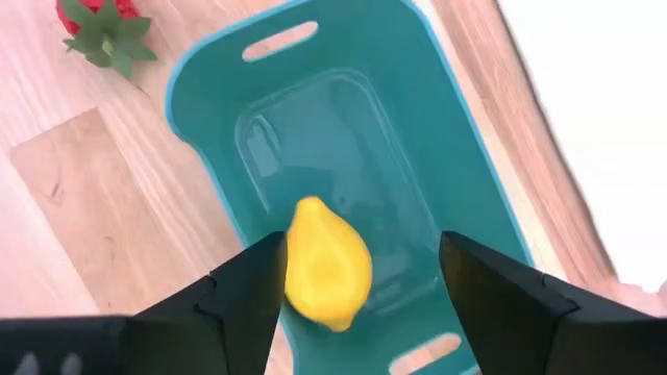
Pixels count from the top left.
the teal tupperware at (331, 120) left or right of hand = left
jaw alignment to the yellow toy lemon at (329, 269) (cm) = left: 1.3, down: 2.3
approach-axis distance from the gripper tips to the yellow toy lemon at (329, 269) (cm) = 2.5
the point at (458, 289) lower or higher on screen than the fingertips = lower
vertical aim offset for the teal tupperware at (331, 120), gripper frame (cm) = up: 2.9
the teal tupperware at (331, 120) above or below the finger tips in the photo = above
